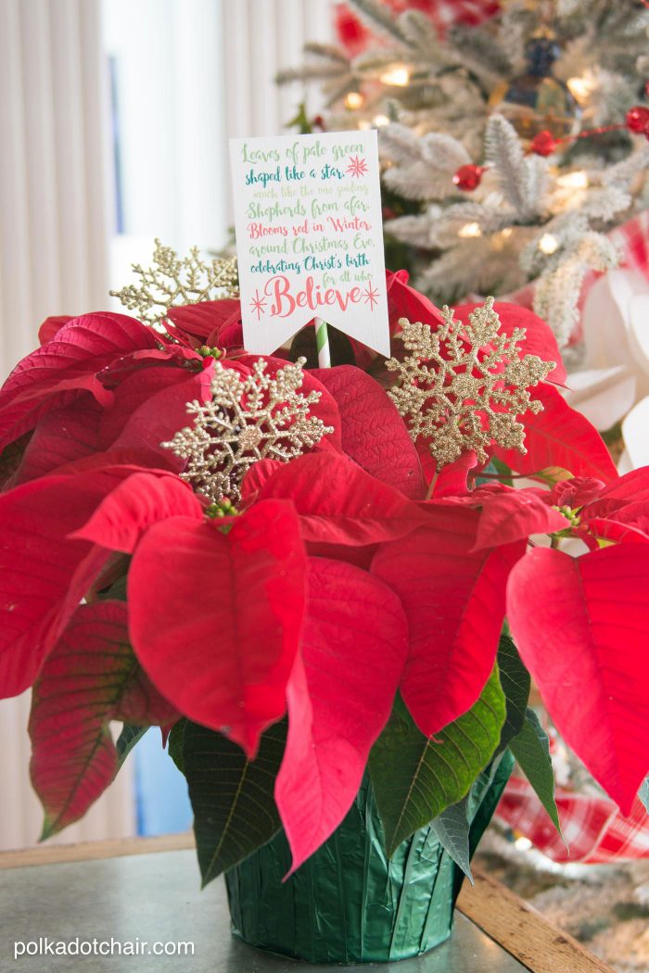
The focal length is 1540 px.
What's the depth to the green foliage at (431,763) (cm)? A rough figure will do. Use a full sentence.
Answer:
Seen from the camera, the green foliage at (431,763) lies at a depth of 73 centimetres.
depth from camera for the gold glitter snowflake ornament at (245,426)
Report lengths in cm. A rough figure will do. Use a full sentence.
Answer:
The estimated depth of the gold glitter snowflake ornament at (245,426) from the camera is 78 centimetres.
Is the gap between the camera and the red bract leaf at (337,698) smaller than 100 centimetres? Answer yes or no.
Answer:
Yes
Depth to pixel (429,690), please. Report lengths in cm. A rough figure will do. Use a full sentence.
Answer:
Measured from the camera, pixel (429,690) is 70 centimetres away.
